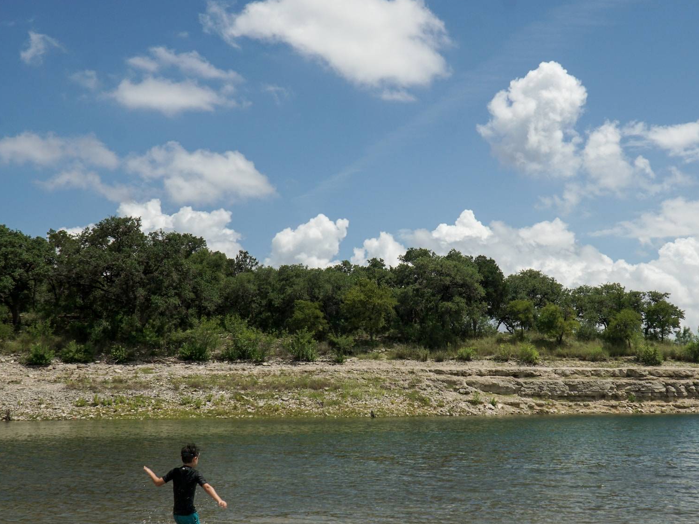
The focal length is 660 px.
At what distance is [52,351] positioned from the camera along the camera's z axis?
5936 cm

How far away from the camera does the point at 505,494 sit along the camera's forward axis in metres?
18.1

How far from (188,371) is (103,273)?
16.7 metres

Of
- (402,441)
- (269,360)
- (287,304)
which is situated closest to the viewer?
(402,441)

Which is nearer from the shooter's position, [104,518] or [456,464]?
[104,518]

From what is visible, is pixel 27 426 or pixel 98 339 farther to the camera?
pixel 98 339

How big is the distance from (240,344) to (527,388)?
26.6m

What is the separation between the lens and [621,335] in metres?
74.2

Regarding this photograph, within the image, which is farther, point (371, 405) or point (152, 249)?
point (152, 249)

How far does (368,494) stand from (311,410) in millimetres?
29951

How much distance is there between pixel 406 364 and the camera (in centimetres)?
6103

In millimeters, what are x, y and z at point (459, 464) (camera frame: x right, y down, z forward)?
(4072, 7467, 23908)

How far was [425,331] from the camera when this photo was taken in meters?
76.2

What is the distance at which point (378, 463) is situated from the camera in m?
24.2

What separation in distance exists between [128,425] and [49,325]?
29449mm

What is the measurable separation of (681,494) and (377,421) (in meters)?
28.1

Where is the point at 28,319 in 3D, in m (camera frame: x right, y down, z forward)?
(-32.82, 5.96, 71.99)

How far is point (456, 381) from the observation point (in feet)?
183

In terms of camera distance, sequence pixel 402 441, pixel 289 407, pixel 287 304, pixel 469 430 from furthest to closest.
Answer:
pixel 287 304 → pixel 289 407 → pixel 469 430 → pixel 402 441

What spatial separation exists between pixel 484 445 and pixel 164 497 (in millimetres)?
15754

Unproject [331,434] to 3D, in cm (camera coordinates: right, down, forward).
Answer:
(-88, 910, 3487)

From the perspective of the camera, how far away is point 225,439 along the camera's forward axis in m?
32.4

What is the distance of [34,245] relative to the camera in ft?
247
